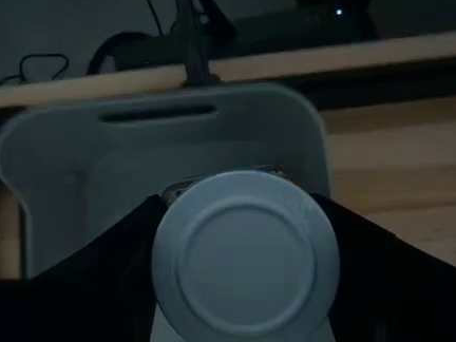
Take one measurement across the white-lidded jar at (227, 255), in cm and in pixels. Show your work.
Actual size ≈ 4.5 cm
Opposite edges: (152, 255), (339, 255)
Apparent size = 339 - 152 = 187 px
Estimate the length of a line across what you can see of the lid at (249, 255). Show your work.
Actual size ≈ 4.4 cm
Opposite edges: (152, 255), (338, 255)
Apparent size = 338 - 152 = 186 px
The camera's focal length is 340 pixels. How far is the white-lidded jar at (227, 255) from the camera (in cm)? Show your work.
Distance = focal length * actual size / apparent size = 340 * 4.5 / 187 = 8.2 cm
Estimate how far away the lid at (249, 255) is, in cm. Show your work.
Distance = focal length * actual size / apparent size = 340 * 4.4 / 186 = 8.0 cm
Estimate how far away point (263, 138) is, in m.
0.20
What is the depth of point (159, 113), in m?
0.16
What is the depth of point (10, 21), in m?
1.23
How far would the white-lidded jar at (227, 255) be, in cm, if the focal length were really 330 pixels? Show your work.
Distance = focal length * actual size / apparent size = 330 * 4.5 / 187 = 7.9 cm
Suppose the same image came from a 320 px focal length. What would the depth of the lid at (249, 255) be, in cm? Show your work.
Distance = focal length * actual size / apparent size = 320 * 4.4 / 186 = 7.6 cm
